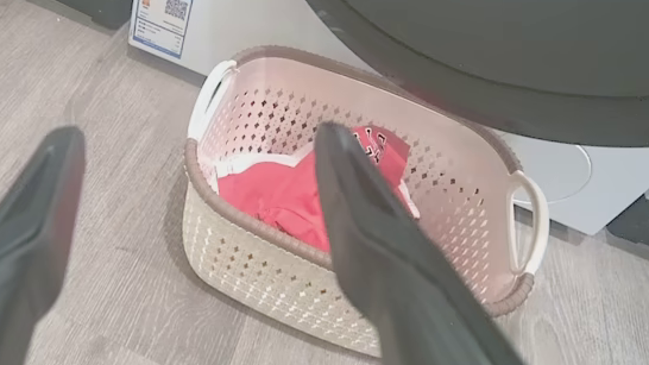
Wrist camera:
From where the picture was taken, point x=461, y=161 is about 24.9 inches away.
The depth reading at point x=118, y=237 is 22.4 inches.
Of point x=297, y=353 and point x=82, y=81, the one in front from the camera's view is point x=297, y=353.
